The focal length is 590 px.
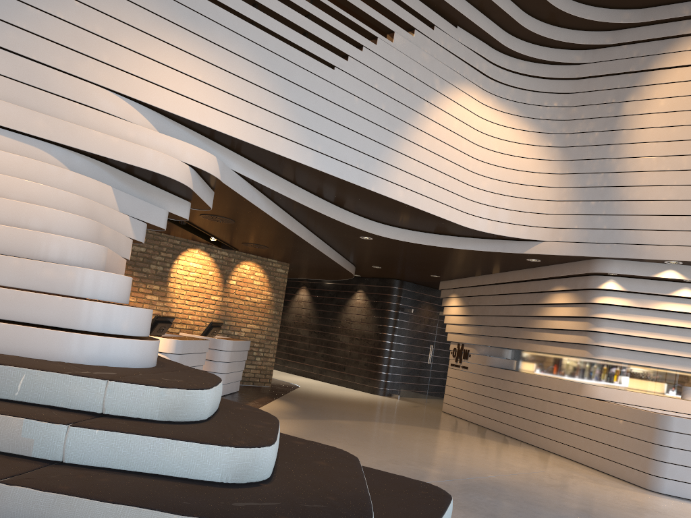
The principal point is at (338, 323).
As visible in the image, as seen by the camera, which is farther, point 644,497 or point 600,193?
point 600,193

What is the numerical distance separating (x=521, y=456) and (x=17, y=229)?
6699 mm

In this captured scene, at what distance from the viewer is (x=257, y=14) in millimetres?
5396

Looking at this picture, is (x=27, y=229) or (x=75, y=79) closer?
(x=27, y=229)

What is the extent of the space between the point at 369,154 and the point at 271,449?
14.7 ft

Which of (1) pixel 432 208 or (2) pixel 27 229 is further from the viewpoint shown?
(1) pixel 432 208

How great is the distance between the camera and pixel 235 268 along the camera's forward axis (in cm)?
1128

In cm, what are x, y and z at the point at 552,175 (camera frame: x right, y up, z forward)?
(282, 195, 785)

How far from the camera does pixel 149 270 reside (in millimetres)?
10150

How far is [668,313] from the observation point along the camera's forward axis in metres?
7.52

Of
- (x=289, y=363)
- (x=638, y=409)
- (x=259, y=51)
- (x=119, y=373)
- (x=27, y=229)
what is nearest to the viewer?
(x=119, y=373)

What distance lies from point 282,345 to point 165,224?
1110 centimetres

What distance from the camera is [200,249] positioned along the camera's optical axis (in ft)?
35.2

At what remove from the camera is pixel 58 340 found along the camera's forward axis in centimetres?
314

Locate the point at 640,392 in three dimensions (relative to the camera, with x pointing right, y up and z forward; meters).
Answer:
(4.14, -0.95, 8.15)

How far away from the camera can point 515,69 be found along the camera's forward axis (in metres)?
7.85

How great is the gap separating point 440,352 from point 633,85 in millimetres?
6640

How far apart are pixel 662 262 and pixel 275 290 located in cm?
703

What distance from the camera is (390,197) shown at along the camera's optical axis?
6767 mm

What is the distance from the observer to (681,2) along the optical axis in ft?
23.2

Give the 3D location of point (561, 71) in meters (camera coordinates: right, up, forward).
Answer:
(2.94, 3.32, 7.84)

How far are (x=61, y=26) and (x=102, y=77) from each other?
412 millimetres

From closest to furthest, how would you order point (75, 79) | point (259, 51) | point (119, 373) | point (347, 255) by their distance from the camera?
point (119, 373), point (75, 79), point (259, 51), point (347, 255)
